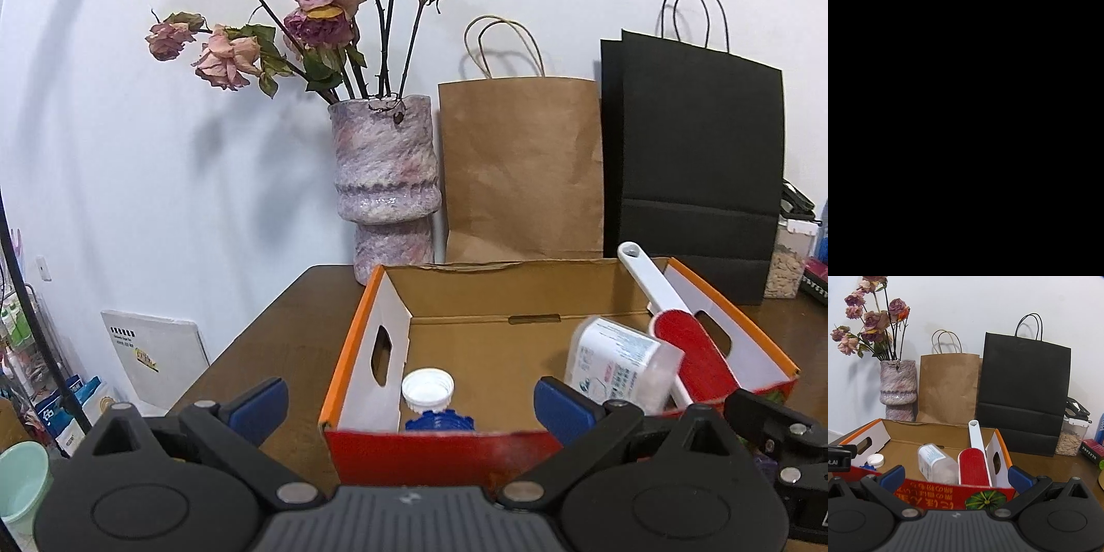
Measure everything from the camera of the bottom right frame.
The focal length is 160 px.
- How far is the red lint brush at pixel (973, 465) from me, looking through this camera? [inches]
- 10.5 inches
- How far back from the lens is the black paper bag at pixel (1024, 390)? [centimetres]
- 40.4 centimetres
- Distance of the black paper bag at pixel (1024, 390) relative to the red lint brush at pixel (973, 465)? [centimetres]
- 25.2 centimetres
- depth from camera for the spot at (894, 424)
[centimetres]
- 41.2 centimetres
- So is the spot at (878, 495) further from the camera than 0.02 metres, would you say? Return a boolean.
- true
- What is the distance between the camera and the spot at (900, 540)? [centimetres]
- 3.4 centimetres
